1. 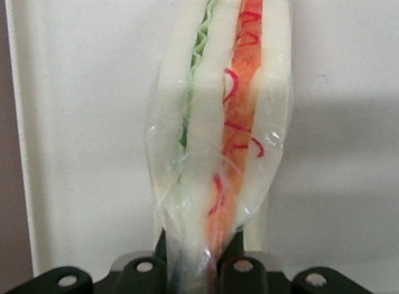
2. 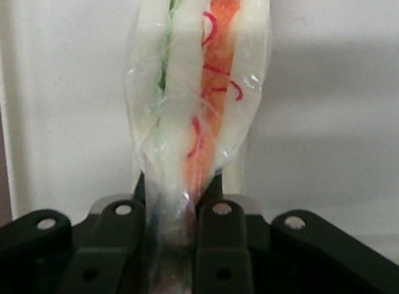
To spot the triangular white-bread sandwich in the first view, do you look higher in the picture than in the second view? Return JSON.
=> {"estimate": "no"}
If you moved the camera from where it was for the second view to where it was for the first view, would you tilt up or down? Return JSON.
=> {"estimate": "up"}
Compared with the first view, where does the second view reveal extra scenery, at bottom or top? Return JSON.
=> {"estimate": "bottom"}
